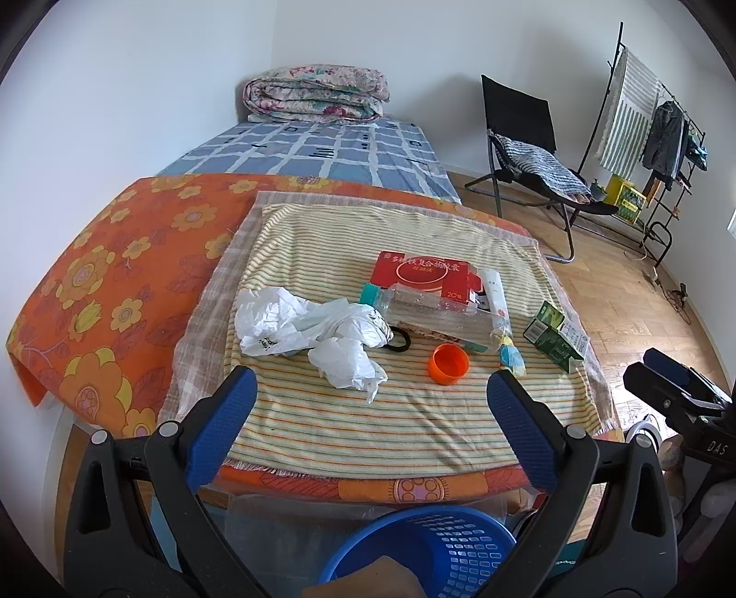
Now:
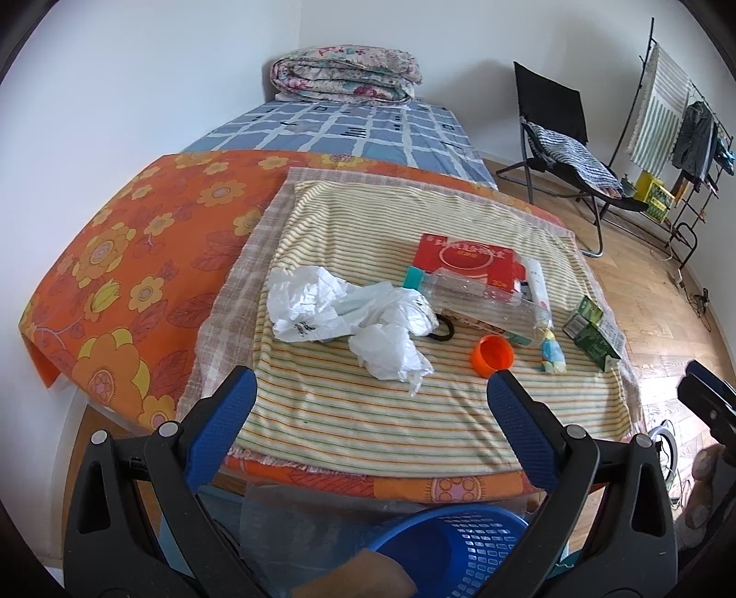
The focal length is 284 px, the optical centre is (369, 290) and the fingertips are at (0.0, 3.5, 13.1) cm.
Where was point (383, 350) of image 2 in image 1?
[337, 361]
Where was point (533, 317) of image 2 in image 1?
[489, 325]
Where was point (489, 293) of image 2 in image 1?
[442, 305]
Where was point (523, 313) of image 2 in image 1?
[477, 322]
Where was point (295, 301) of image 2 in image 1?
[258, 319]
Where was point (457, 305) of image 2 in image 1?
[411, 317]
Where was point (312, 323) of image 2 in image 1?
[274, 338]
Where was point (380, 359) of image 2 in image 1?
[335, 369]
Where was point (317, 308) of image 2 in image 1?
[279, 325]
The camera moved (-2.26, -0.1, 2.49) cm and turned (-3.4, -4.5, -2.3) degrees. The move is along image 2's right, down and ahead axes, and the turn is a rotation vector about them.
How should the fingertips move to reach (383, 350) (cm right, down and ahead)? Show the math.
In image 1: (337, 361)
Lens distortion: small
Without the rotation = (337, 361) rotated by (3.4, 4.5, 2.3) degrees = (357, 342)
Disparity in x = 357 - 383 = -26 px
Pixels from centre = 357 - 369 = -12 px
Depth = (focal length * move right - pixels from centre * move ahead) / disparity = (284 * (-2.26) - (-12) * 2.49) / (-26) = (-641.84 - (-29.88)) / (-26) = -611.96 / (-26) = 23.5 cm
Right of the camera = (x - centre x) * depth / focal length = (383 - 369) * 23.5 / 284 = 1.2 cm
Down from the camera = (y - centre y) * depth / focal length = (350 - 290) * 23.5 / 284 = 5.0 cm
From the fingertips = (right, down, depth) - fingertips = (1.2, 5.0, 23.5) - (0.0, 3.5, 13.1) = (1.2, 1.5, 10.4) cm
Between the fingers? no
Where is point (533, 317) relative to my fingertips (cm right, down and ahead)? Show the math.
In image 1: (489, 325)
Lens distortion: too large to triangulate
Depth ~ 30.3 cm
Right of the camera ~ 19.9 cm
Down from the camera ~ 3.2 cm
From the fingertips = (right, down, depth) - fingertips = (19.9, 3.2, 30.3) - (0.0, 3.5, 13.1) = (19.9, -0.3, 17.2) cm
Between the fingers? no
